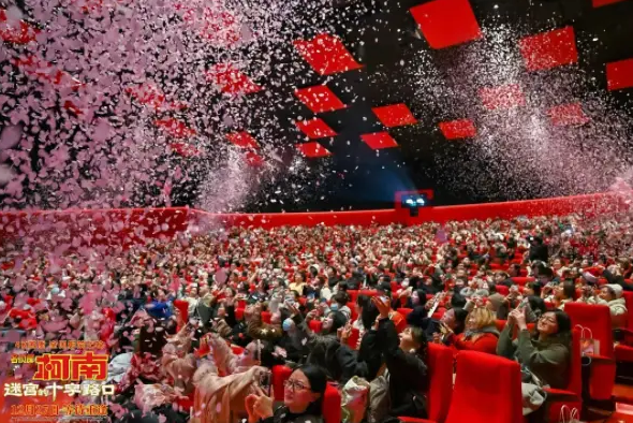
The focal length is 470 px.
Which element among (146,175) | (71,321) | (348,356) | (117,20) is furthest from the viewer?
(146,175)

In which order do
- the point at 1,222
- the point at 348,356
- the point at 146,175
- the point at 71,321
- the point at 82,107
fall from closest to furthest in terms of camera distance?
the point at 348,356, the point at 71,321, the point at 82,107, the point at 1,222, the point at 146,175

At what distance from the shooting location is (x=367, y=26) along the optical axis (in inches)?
242

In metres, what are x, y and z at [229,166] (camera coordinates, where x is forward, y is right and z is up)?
(16.06, -2.98, 1.52)

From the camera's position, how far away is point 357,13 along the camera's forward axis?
578 centimetres

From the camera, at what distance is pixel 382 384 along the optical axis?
2477 mm

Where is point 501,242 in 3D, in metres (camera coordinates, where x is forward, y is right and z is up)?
(8.90, 3.49, -0.58)

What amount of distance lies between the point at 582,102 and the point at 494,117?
5.44 ft

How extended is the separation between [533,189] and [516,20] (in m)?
7.32

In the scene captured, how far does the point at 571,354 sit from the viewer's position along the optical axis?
2.69 meters

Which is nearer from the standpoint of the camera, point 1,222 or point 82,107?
point 82,107

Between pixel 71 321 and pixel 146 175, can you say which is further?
pixel 146 175

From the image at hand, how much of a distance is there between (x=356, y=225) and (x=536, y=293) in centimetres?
923

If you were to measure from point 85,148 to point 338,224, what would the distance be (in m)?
7.40

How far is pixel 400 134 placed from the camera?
1165 cm

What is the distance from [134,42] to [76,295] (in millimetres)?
3394

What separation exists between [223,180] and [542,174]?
9985mm

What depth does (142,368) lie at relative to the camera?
307cm

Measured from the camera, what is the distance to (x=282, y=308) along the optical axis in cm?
404

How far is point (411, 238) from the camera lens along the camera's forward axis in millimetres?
10816

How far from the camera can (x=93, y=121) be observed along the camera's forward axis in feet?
36.4

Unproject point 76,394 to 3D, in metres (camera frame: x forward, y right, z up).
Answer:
(3.17, -1.62, -1.23)

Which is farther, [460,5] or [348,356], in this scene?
[460,5]
